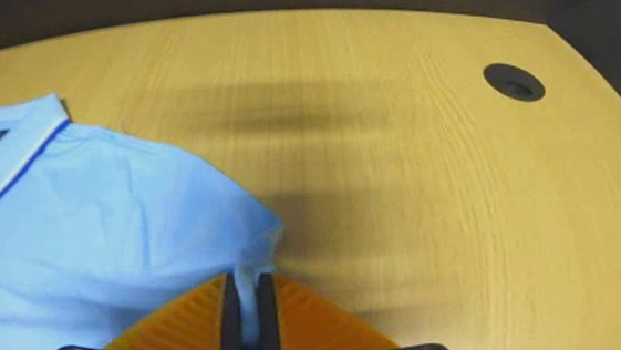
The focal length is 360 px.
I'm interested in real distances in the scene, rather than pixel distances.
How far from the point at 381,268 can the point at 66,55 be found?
1.332 feet

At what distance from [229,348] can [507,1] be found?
51.1 centimetres

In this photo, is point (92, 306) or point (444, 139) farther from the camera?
point (444, 139)

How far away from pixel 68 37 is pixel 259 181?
1.182 feet

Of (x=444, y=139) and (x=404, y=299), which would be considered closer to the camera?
(x=404, y=299)

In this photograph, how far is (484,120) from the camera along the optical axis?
0.903ft

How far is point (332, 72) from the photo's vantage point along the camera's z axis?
305 millimetres

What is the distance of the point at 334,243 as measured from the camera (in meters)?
0.200

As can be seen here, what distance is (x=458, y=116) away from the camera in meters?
0.276

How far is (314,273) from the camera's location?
0.186 m

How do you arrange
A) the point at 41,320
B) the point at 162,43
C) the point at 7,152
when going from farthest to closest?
1. the point at 162,43
2. the point at 7,152
3. the point at 41,320

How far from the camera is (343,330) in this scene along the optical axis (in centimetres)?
10.1

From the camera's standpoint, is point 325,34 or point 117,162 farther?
point 325,34

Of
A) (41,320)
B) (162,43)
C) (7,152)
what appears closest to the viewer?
(41,320)

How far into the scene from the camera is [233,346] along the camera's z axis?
0.091 meters

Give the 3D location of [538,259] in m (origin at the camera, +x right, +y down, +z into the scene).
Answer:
(0.153, 0.066, 0.194)

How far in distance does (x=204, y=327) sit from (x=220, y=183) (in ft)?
0.434

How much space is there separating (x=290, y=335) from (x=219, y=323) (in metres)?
0.023

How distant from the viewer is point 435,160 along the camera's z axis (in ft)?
0.801

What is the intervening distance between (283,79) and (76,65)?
0.232m

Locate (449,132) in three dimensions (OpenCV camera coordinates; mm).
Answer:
(111, -35, 263)

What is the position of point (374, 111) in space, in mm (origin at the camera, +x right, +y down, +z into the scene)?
(52, -56, 275)

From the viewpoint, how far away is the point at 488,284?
184 mm
